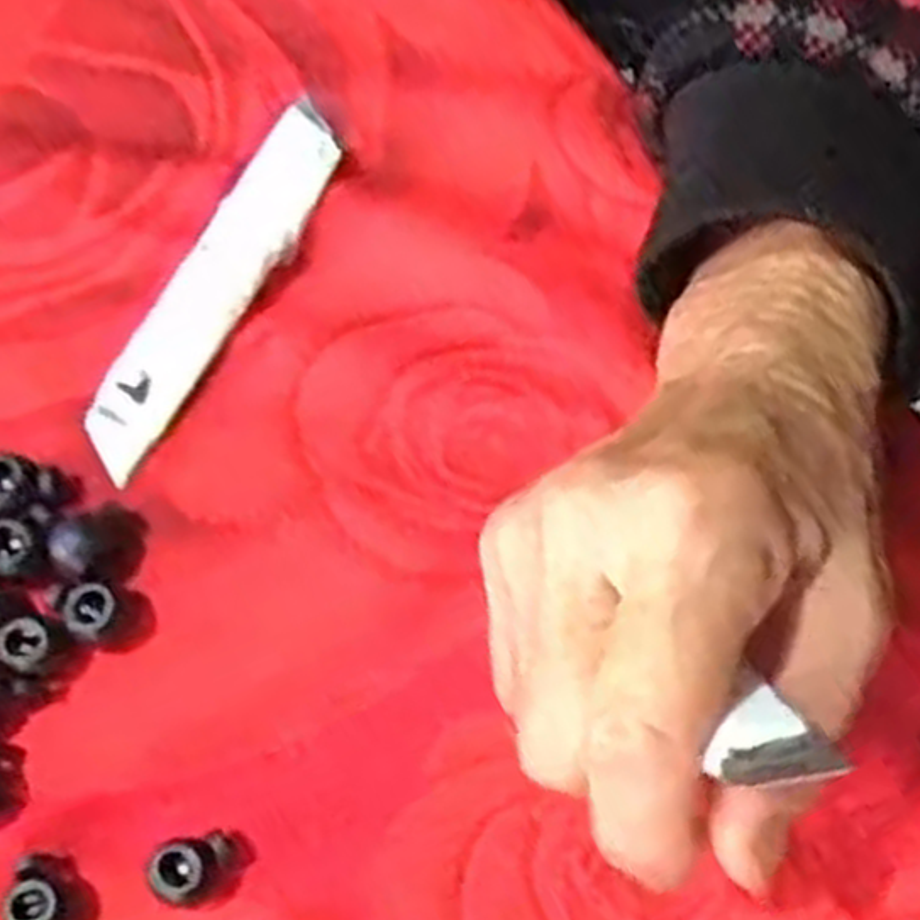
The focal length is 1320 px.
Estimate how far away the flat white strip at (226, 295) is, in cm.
32.2
